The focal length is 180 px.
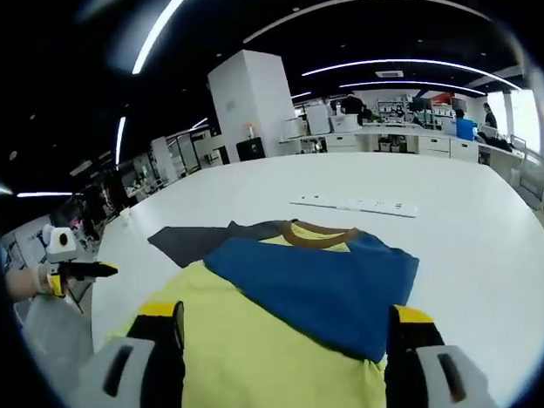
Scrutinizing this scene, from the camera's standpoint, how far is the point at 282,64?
2728mm

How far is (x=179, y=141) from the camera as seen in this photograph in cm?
554.2

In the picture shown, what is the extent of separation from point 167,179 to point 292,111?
4.709m

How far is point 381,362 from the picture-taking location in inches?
3.45

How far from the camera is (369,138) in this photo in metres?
2.538

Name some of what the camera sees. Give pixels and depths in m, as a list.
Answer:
- long white strip [354, 204]: 0.366 m
- brown collar [322, 234]: 0.291 m

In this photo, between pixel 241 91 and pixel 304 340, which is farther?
pixel 241 91

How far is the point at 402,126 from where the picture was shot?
3.411m

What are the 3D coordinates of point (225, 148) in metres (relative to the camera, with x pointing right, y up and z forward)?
(-0.902, 1.075, 3.366)

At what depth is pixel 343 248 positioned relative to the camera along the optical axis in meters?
0.242

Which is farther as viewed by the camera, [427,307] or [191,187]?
[191,187]

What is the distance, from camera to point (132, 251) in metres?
0.433

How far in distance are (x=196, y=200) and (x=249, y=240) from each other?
0.486 m

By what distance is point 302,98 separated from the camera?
5680 mm

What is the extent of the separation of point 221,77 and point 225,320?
3.450m

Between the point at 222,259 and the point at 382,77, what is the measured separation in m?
6.853

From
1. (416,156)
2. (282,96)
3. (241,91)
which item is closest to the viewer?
(416,156)

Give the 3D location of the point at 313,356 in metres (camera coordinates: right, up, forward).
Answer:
(0.035, -0.135, 0.120)
